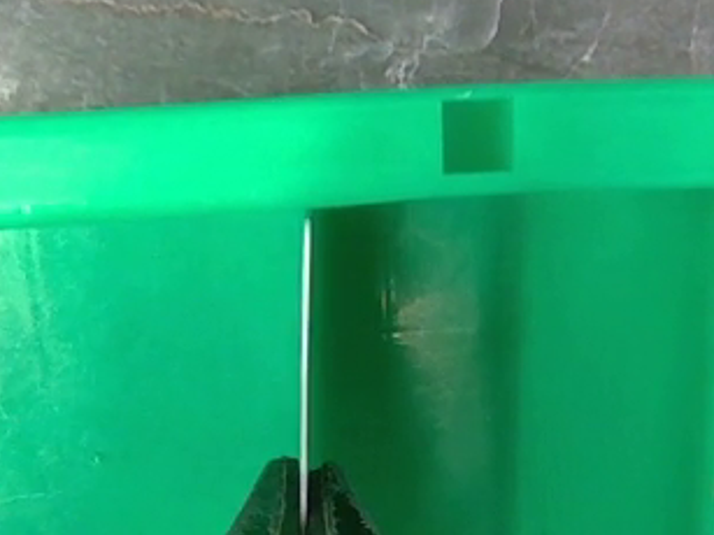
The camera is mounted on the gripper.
Q1. From the viewpoint of this shot, is the white credit card at pixel (308, 350) under 9 cm away? Return a boolean.
A1. false

Q2. Measure the straight-line distance from the green bin at pixel (552, 398) to the white credit card at pixel (308, 350). Report lengths in centimetres.
A2. 4.6

Q3. Would you say the spot at (24, 505) or the spot at (431, 105) is farther from the camera?
A3. spot at (24, 505)

